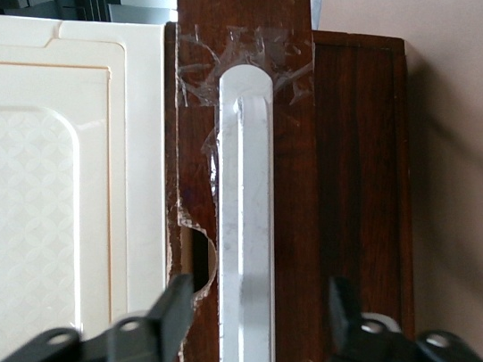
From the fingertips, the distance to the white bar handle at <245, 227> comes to 2.1 centimetres.
